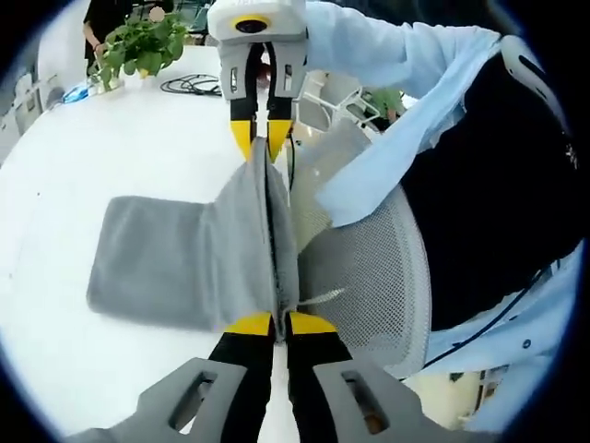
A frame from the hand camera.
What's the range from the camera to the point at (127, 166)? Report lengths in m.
0.281 m

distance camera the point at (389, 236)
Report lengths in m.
0.248 m

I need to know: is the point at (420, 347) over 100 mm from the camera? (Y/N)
Y

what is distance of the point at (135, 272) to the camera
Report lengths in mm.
195 mm

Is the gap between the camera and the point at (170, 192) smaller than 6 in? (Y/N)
N

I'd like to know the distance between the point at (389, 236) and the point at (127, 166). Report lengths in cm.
48.2 cm

